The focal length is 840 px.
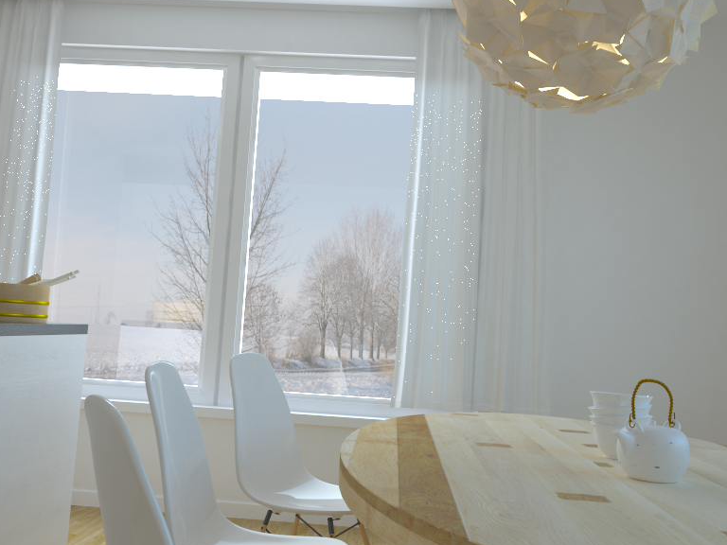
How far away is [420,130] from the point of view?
438cm

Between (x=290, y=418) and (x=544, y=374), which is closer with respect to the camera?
(x=290, y=418)

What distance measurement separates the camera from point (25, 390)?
2.85 metres

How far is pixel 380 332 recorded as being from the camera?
447 cm

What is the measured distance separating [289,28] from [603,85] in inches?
111

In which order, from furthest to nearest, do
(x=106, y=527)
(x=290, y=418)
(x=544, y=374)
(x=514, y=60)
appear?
(x=544, y=374)
(x=290, y=418)
(x=514, y=60)
(x=106, y=527)

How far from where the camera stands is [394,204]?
4509mm

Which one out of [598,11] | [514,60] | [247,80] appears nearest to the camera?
[598,11]

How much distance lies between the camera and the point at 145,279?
14.9 ft

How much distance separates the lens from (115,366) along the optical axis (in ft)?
14.8

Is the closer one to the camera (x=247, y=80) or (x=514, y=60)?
(x=514, y=60)

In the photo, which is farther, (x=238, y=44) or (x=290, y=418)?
(x=238, y=44)

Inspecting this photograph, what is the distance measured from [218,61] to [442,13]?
49.3 inches

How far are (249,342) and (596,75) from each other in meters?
2.90

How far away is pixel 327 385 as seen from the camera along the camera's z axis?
4.46 meters

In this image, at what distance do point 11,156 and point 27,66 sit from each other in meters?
0.50

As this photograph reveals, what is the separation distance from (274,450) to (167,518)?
1.06 meters

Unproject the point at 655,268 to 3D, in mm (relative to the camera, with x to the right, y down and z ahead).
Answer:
(1498, -24, 4347)

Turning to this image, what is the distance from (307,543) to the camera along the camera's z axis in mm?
2125

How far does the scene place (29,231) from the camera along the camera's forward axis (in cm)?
439

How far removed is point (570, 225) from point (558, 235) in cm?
8

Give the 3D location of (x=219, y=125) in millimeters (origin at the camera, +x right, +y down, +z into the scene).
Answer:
(-795, -810, 4556)

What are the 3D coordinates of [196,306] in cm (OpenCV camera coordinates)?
(-90, 18, 451)
